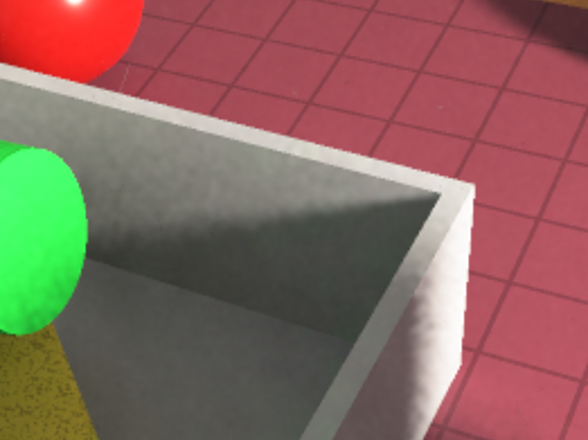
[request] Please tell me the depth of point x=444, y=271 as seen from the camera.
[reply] approx. 38.0 centimeters
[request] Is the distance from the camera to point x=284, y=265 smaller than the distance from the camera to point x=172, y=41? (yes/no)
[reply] yes
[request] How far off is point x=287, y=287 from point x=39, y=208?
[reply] approx. 11.4 centimeters
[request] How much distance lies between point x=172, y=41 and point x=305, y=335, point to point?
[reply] approx. 17.8 centimeters
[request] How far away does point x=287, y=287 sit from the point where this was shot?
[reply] approx. 43.5 centimeters
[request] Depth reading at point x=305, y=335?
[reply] approx. 44.2 centimeters
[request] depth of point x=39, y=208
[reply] approx. 34.3 centimeters
